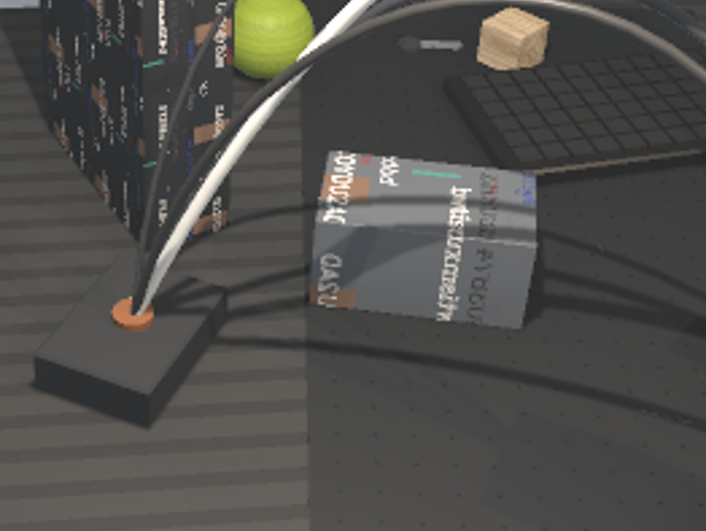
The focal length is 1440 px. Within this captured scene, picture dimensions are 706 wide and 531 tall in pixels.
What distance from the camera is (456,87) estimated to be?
105.3cm

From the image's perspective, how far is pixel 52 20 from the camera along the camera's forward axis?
926 millimetres

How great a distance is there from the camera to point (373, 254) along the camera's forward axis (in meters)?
0.844

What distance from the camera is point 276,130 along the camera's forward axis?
1020mm

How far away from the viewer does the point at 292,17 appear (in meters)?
1.035

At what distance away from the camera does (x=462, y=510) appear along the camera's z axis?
75.3 cm
